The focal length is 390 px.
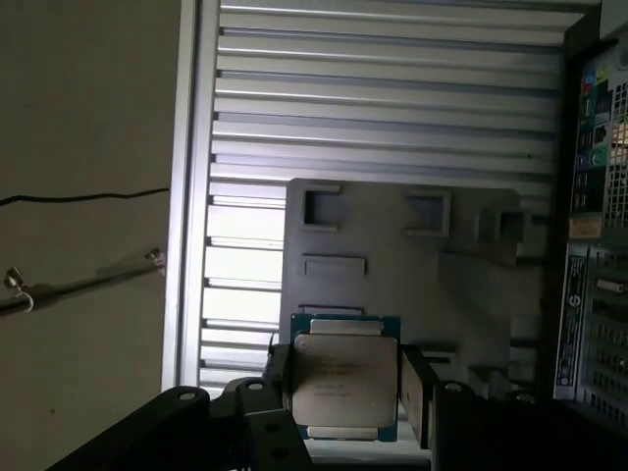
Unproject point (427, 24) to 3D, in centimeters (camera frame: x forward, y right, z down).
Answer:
(36.1, 10.5, -20.3)

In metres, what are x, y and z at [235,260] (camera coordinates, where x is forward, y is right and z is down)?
(0.371, -0.076, 0.019)

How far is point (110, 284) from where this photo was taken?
637 mm

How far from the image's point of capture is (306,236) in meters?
0.361

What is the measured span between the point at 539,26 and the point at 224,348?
426 mm

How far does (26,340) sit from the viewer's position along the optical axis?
1.221 metres

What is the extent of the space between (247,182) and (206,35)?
0.144 meters

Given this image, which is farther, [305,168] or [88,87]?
[88,87]

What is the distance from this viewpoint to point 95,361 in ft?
3.995

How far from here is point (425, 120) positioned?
364 mm

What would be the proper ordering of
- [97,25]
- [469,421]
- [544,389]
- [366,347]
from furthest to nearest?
[97,25], [544,389], [366,347], [469,421]

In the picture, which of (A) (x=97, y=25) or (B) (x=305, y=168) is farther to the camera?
(A) (x=97, y=25)

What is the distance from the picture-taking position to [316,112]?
0.365m

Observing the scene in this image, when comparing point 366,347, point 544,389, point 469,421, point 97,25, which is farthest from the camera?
point 97,25

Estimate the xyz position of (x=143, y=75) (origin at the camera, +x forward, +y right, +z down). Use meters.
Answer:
(1.187, -0.529, -0.510)

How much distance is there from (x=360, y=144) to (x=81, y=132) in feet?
3.805

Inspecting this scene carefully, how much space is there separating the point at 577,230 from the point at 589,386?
13.6 centimetres

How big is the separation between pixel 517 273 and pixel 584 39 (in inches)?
9.24

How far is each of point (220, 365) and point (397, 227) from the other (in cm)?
21.6

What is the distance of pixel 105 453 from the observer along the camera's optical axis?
0.079 metres

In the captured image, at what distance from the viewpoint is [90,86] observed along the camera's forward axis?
119.3 centimetres

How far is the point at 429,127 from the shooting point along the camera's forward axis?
364mm

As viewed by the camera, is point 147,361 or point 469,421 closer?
point 469,421
